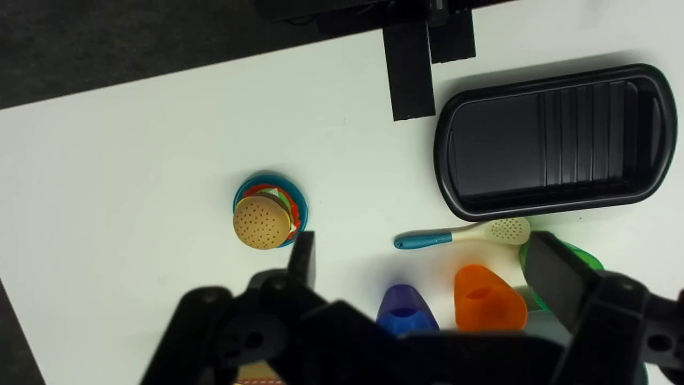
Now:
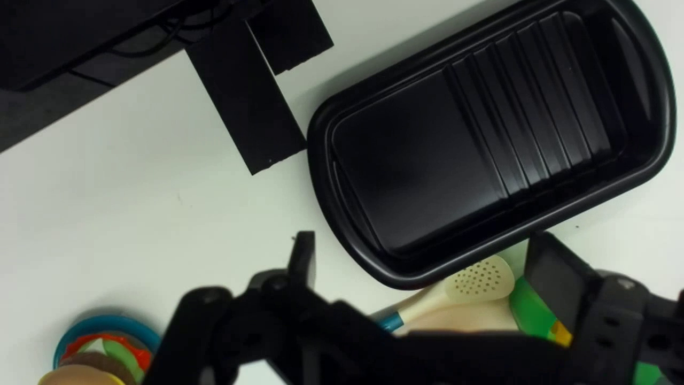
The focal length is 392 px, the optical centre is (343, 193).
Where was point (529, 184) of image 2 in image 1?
[561, 182]
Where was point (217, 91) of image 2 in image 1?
[392, 62]
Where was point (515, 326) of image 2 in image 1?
[520, 270]
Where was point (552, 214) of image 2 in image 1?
[569, 204]
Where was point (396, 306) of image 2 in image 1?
[451, 229]
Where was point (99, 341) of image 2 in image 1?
[275, 190]
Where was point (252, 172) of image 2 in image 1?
[394, 119]
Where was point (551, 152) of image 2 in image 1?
[583, 167]
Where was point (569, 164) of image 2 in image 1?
[591, 178]
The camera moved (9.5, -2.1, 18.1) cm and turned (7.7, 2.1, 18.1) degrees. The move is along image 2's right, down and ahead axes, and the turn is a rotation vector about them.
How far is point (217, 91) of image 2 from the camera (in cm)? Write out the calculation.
Match in image 1: (392, 62)
Lens distortion: small
With the camera's turn undone = (392, 62) rotated by (-7.7, -2.1, -18.1) degrees = (343, 112)
Shift in x = 343 - 217 = 126 px
Pixels from centre = 343 - 343 = 0 px
Depth = (focal length * move right - pixels from centre * move ahead) / shift = (392 * 9.5 - 0 * 18.1) / 126 = (3724 - 0) / 126 = 3724 / 126 = 29.6 cm
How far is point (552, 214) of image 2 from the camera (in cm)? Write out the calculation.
Match in image 1: (569, 204)
Lens distortion: small
With the camera's turn undone = (569, 204) rotated by (-7.7, -2.1, -18.1) degrees = (551, 188)
Shift in y = 188 - 214 = -26 px
Pixels from centre = 188 - 193 = -5 px
Depth = (focal length * move down - pixels from centre * move ahead) / shift = (392 * (-2.1) - (-5) * 18.1) / (-26) = (-823.2 - (-90.5)) / (-26) = -732.7 / (-26) = 28.2 cm
